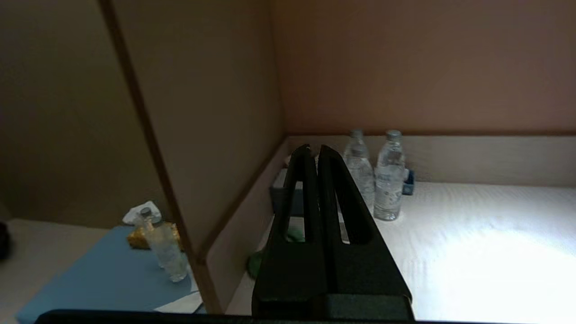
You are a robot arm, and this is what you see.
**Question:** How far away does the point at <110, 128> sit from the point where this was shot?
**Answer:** 39.6 in.

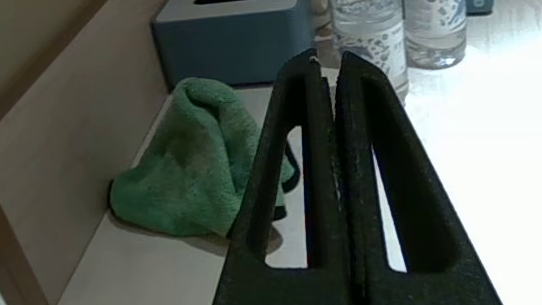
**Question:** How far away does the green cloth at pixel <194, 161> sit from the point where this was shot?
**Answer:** 21.3 in.

